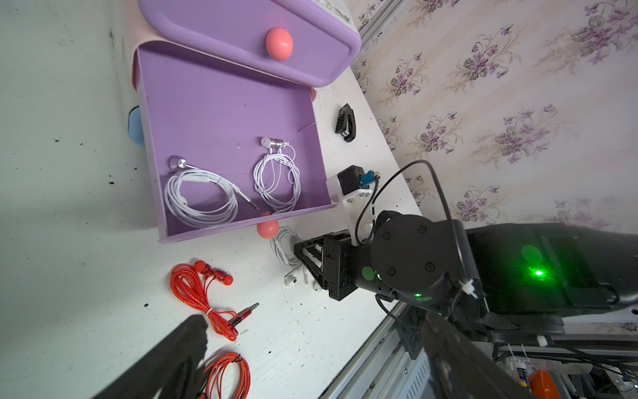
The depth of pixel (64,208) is 21.3cm.
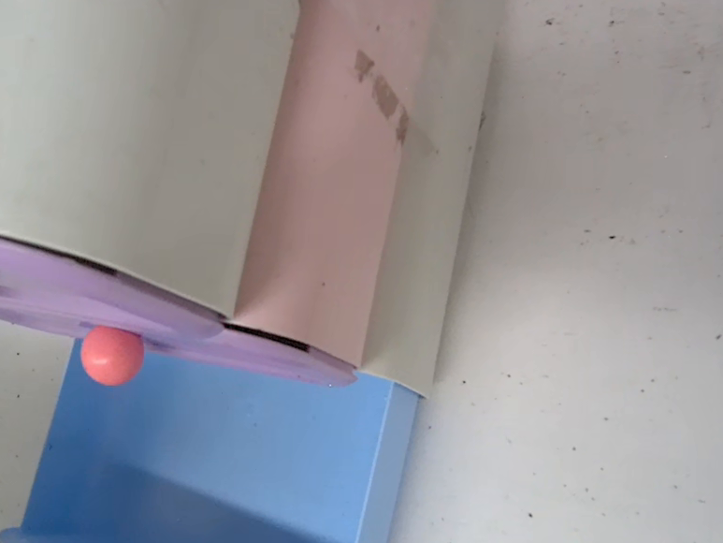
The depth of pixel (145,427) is 35.8cm.
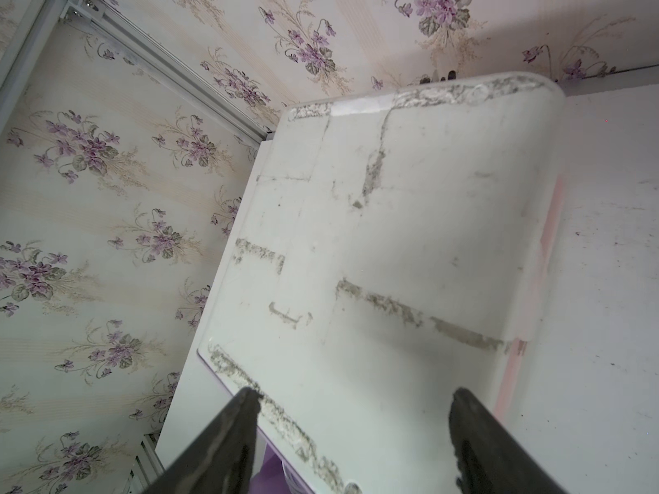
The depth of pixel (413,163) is 13.1cm.
